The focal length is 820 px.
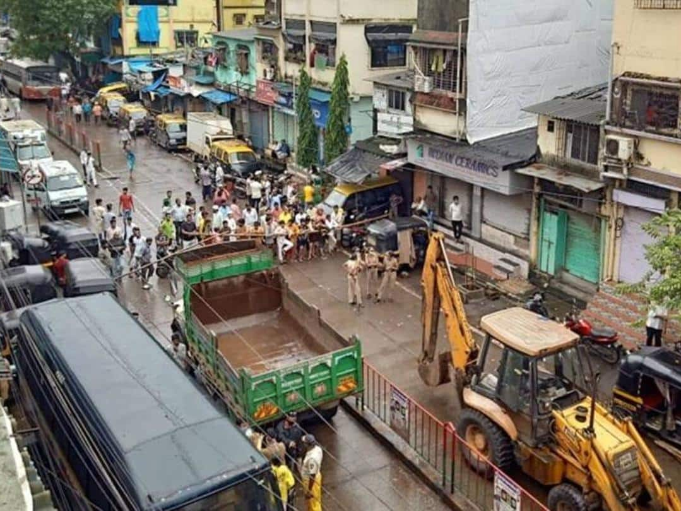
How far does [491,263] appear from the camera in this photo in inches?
917

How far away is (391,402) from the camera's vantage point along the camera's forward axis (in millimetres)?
14840

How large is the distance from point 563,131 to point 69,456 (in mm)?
13858

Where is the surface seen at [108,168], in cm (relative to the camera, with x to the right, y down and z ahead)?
(-1037, -388, 3746)

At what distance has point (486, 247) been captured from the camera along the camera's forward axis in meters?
23.5

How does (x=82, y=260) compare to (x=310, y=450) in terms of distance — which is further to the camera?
(x=82, y=260)

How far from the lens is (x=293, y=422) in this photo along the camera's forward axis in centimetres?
1359

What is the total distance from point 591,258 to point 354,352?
861 cm

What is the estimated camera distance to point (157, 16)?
53.8m

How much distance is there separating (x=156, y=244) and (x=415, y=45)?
31.9 feet

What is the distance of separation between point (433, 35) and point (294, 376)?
13.7 metres

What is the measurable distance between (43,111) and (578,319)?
42.9 meters

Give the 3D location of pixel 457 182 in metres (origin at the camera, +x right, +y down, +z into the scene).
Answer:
(3.55, -2.20, 24.88)

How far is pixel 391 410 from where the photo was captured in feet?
48.7

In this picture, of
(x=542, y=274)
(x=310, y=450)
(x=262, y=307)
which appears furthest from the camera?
(x=542, y=274)

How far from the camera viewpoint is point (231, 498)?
32.4 ft

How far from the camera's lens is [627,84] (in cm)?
1825

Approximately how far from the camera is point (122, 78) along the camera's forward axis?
186 ft

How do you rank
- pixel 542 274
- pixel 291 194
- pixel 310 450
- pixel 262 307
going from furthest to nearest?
pixel 291 194
pixel 542 274
pixel 262 307
pixel 310 450

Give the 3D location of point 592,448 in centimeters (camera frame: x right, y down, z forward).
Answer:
(345, 264, 1113)

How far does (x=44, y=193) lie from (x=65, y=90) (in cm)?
2578

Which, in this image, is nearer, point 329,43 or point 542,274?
point 542,274

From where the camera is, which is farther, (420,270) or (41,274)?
(420,270)
